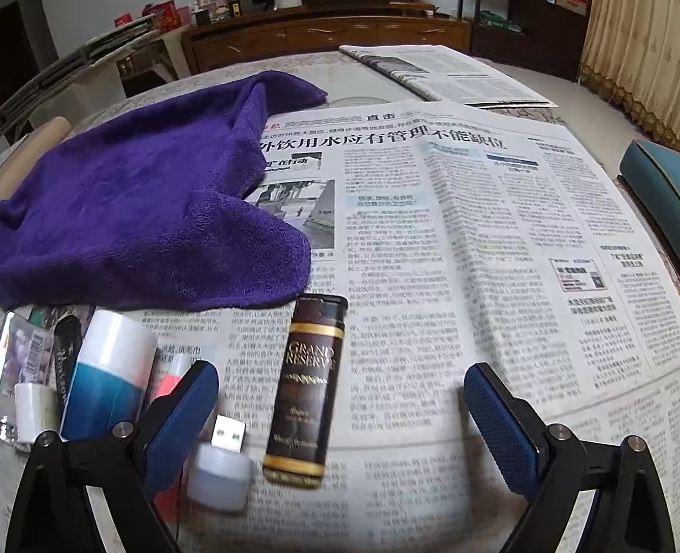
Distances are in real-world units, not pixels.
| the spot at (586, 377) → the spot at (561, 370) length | 16 mm |
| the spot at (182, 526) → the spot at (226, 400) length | 63 mm |
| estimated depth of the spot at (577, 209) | 174 mm |
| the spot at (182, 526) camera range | 86 mm |
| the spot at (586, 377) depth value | 107 mm |
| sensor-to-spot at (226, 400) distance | 120 mm |
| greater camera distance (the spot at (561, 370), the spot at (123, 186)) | The spot at (123, 186) |
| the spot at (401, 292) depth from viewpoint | 145 mm |
